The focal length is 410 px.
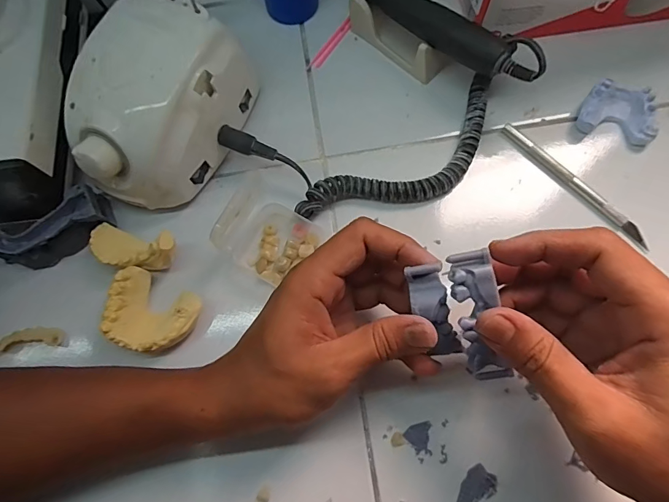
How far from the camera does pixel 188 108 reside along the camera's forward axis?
0.933ft

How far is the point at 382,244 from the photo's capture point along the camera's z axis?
231 millimetres

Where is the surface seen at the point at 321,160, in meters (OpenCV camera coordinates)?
(-0.011, -0.075, 0.340)

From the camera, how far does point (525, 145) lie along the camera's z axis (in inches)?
12.94

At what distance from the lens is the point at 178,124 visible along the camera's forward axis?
284mm

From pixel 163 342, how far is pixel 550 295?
0.818ft

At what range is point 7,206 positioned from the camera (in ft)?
0.920

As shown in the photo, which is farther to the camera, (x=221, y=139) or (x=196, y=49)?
(x=221, y=139)

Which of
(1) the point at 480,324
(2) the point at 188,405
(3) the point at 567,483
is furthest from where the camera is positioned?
(3) the point at 567,483

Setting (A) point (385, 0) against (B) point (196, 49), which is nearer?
(B) point (196, 49)

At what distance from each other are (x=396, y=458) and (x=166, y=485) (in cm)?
15.2

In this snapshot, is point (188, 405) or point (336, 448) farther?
point (336, 448)

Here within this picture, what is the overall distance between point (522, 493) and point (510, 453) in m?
0.024

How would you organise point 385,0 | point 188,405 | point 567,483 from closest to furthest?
point 188,405, point 567,483, point 385,0

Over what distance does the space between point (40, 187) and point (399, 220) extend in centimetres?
26.1

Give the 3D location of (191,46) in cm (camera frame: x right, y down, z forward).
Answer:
(-9.8, -14.0, 28.2)

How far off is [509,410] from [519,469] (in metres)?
0.036

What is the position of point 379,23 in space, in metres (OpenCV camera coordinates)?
(0.040, -0.199, 0.360)

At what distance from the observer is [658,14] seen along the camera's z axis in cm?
34.8

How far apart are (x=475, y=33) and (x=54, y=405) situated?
381 millimetres

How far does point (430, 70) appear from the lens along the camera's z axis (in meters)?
0.345

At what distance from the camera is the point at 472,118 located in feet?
1.081

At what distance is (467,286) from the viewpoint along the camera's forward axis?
219 mm
